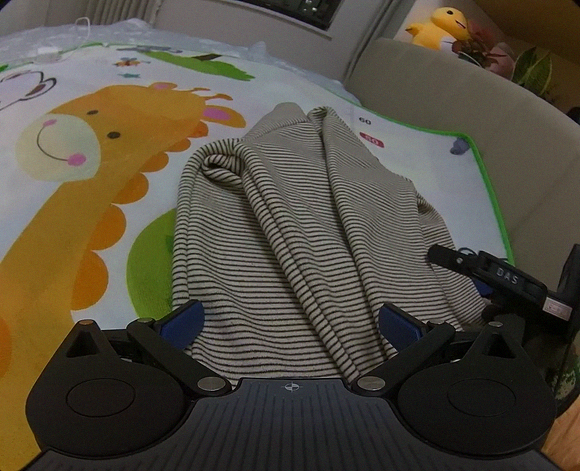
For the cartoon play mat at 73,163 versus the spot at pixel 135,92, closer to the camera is the cartoon play mat at 73,163.
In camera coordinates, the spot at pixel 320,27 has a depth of 155.9 centimetres.
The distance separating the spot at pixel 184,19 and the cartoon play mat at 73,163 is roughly 203.7 centimetres.
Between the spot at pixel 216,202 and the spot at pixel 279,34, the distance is 199.4 centimetres.
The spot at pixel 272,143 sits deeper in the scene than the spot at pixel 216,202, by 4.4 centimetres.
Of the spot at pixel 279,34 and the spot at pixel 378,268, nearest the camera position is the spot at pixel 378,268.
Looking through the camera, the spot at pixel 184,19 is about 135.2 centimetres away.
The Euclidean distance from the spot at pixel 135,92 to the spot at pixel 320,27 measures 194.9 centimetres.
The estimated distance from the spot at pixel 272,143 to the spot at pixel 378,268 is 14.6 centimetres.
